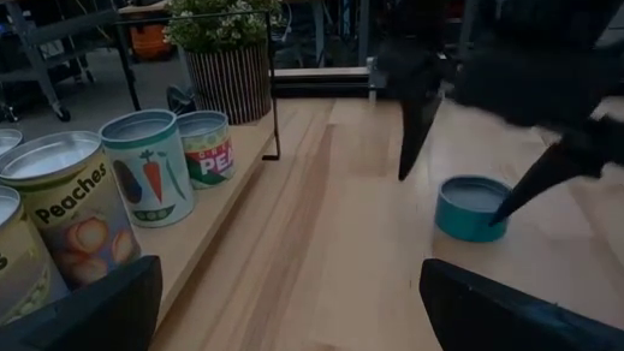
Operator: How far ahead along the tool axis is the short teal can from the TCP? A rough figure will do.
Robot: Looks like 223 millimetres.
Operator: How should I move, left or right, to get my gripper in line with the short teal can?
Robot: right
